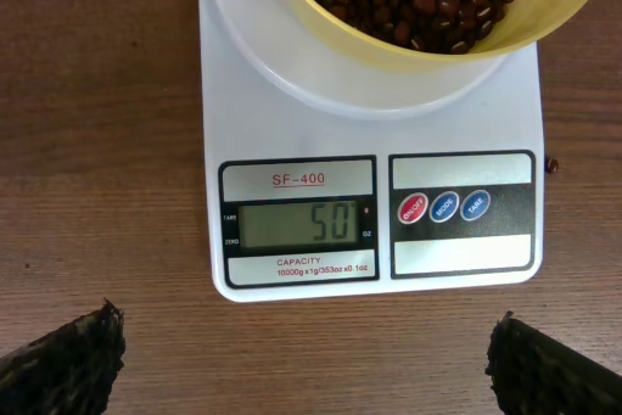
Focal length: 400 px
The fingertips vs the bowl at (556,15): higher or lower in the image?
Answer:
lower
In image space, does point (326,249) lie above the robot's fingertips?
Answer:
yes
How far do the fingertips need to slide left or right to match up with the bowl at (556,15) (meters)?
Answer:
0.074 m to the right
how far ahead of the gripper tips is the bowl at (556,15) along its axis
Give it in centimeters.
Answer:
around 5.9 cm
